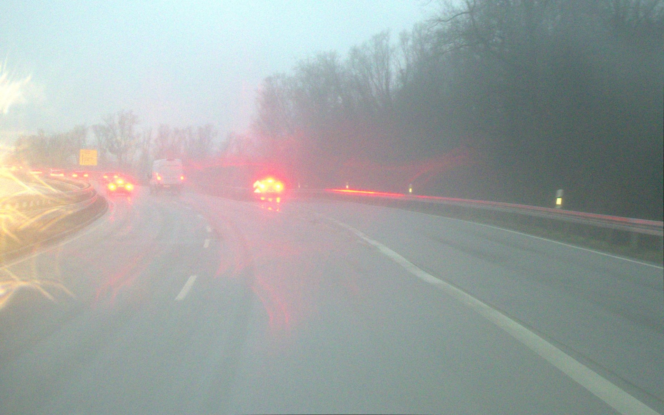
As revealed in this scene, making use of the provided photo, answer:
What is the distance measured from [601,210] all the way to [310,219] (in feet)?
137

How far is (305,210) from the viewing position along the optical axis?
74.1 metres

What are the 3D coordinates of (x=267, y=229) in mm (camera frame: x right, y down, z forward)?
(-3870, 1595, 73950)

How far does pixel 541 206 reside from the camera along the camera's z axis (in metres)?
33.8

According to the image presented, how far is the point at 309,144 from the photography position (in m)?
74.1

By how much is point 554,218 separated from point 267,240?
137ft

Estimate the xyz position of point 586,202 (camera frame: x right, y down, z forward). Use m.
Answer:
(7.29, -0.02, 33.62)

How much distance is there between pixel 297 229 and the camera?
243ft

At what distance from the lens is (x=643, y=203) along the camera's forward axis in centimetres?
3773

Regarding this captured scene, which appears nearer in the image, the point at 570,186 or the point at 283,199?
the point at 570,186

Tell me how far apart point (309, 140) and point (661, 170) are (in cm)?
4097

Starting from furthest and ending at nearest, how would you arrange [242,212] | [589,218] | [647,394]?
1. [242,212]
2. [589,218]
3. [647,394]

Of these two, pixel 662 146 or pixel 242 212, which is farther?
pixel 242 212

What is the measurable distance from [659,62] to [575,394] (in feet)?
89.2

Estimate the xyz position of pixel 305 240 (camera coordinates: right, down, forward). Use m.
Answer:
(-1.54, 2.29, 74.13)

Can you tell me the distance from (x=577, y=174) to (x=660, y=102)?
3854 mm

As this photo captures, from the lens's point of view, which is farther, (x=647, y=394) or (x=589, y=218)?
(x=589, y=218)

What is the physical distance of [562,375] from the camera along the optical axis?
31.5 feet

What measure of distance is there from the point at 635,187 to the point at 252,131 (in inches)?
1550

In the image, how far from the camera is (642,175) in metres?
37.7

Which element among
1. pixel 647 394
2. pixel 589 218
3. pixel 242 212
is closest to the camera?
pixel 647 394

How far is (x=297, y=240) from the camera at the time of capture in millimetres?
74104

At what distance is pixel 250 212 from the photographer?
243 feet
